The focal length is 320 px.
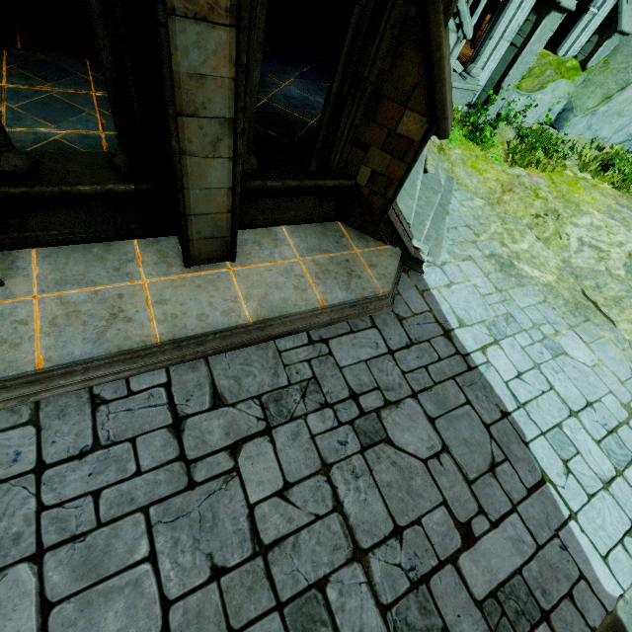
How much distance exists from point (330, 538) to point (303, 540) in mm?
291

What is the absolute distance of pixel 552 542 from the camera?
398 centimetres

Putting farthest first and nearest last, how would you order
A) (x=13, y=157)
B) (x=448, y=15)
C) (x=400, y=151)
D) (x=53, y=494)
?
(x=400, y=151) → (x=448, y=15) → (x=13, y=157) → (x=53, y=494)

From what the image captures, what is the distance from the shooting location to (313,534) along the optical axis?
3.35m

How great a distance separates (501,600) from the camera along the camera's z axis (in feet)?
11.4

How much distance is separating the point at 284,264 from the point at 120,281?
2.22 meters

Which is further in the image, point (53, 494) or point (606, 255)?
point (606, 255)

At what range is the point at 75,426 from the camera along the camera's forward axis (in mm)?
3293

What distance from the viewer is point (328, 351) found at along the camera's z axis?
4629 mm

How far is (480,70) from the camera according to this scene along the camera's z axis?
9156 millimetres

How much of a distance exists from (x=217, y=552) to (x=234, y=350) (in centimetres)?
218

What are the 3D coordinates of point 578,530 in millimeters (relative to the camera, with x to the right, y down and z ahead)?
(3442, 2820, 4148)

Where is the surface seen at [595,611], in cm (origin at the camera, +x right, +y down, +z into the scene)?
(325, 344, 367)

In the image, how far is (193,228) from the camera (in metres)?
3.99

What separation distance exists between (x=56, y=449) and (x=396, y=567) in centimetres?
371

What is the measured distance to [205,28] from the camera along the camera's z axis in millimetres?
2619

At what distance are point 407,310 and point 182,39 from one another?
14.8ft

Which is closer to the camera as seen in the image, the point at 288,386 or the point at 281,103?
the point at 288,386

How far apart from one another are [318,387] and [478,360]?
9.51ft

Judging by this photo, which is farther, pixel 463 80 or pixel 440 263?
pixel 463 80

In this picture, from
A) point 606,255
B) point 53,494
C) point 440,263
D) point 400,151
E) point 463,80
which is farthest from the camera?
point 463,80

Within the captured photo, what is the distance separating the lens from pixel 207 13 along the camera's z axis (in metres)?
2.56

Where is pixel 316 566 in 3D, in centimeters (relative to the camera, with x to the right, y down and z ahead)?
(1, 254, 321)
